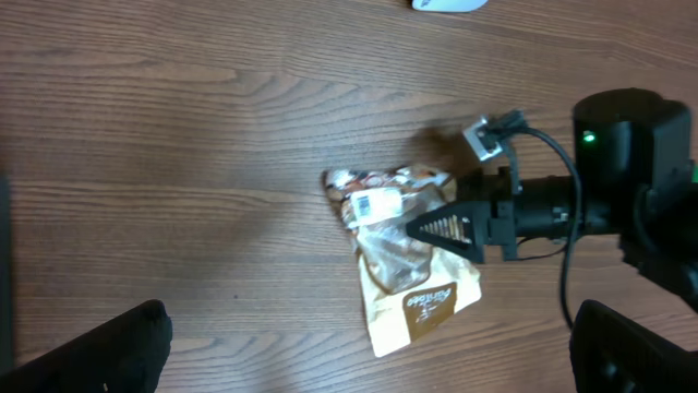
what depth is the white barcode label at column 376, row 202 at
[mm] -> 388 millimetres
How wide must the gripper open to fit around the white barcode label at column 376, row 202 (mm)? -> 35 millimetres
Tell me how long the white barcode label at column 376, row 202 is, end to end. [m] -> 0.055 metres
